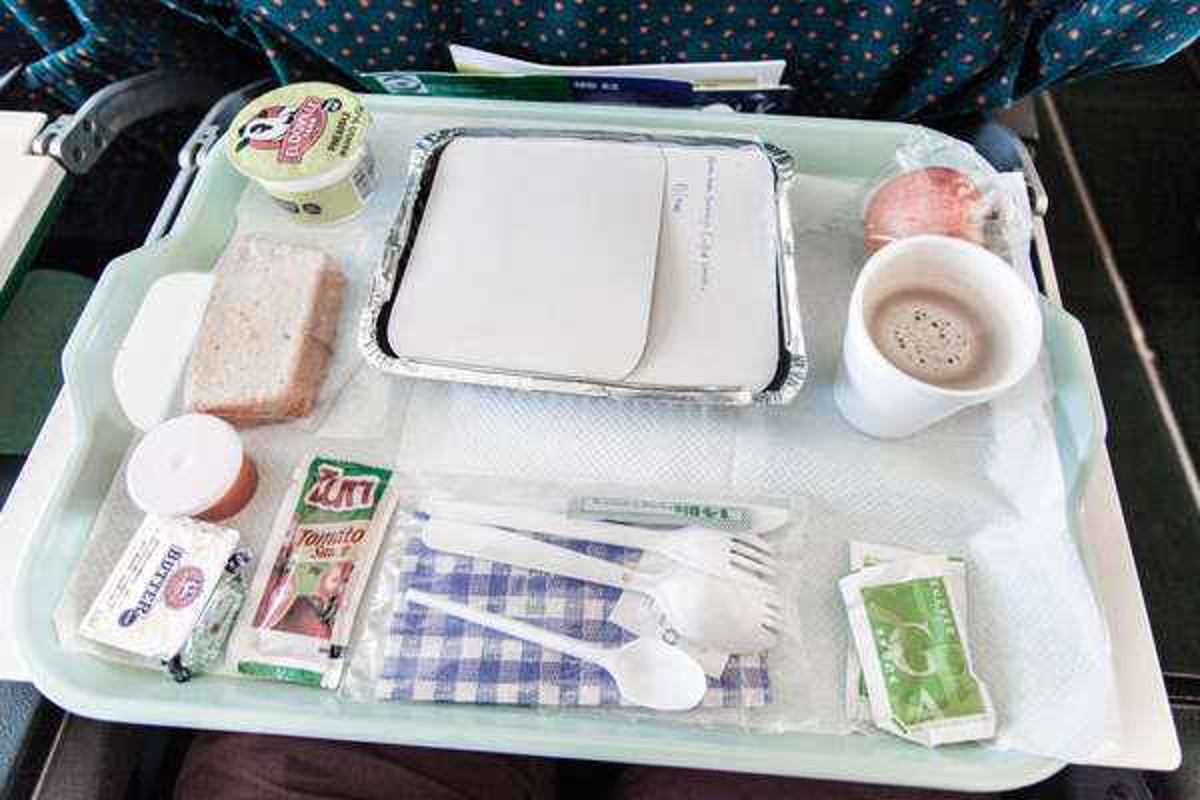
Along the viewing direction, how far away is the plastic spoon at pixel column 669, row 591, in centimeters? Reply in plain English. From where the picture was taken, the plastic spoon at pixel column 669, row 591 is about 36.0 cm away.
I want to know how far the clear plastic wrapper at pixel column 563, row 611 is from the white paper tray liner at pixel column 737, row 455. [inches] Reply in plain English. A straight line from the clear plastic wrapper at pixel column 563, row 611 to the white paper tray liner at pixel column 737, row 455 would be 3.8 in long.
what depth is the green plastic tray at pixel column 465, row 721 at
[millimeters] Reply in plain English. The green plastic tray at pixel column 465, row 721 is at a depth of 354 mm.
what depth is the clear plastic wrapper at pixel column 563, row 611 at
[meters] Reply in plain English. Looking through the camera, the clear plastic wrapper at pixel column 563, row 611 is about 0.370 m away.
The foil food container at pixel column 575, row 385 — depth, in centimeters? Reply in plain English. The estimated depth of the foil food container at pixel column 575, row 385 from the camera is 37.9 cm.
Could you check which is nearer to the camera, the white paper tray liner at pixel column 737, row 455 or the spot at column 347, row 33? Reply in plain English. Of the two, the white paper tray liner at pixel column 737, row 455 and the spot at column 347, row 33, the one nearest the camera is the white paper tray liner at pixel column 737, row 455.
